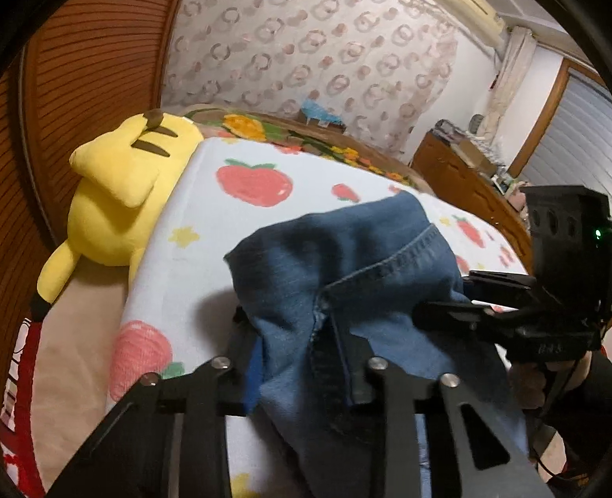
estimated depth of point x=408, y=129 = 187.7 cm
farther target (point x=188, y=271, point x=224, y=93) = Point x=224, y=93
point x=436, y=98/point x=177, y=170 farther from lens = Point x=436, y=98
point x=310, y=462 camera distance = 8.3 cm
